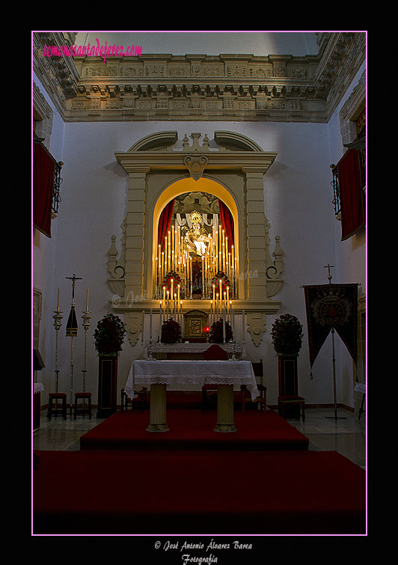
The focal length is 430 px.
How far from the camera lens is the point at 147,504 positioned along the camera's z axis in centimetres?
325

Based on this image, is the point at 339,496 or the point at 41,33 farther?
the point at 41,33

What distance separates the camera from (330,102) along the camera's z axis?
10359 millimetres

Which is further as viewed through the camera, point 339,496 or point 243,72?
point 243,72

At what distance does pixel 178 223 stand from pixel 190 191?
1.56 m

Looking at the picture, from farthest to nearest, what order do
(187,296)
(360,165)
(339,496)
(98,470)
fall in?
(187,296) → (360,165) → (98,470) → (339,496)

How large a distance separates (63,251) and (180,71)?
5.37 m

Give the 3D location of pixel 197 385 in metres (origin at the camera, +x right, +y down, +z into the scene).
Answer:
(-0.02, 2.22, 9.27)

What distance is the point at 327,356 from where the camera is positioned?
955cm

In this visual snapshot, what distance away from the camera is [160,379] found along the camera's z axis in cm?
582

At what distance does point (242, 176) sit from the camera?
34.5 ft

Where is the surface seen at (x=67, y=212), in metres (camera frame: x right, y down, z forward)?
(-3.11, -1.66, 10.21)

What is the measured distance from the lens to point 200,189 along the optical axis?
11.0 meters

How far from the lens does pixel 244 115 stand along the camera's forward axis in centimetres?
1064

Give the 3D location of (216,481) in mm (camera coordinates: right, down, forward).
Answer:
(159, 1798, 3896)

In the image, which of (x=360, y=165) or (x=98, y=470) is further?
(x=360, y=165)

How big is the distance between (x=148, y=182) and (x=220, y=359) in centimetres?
536

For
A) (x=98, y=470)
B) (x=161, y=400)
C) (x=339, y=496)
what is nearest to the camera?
(x=339, y=496)

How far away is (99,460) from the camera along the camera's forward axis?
4.73 meters

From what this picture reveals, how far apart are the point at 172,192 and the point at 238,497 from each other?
8600 mm

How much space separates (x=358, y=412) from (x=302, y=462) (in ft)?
12.9

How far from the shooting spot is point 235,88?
10.6m

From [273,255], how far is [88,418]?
5.33 m
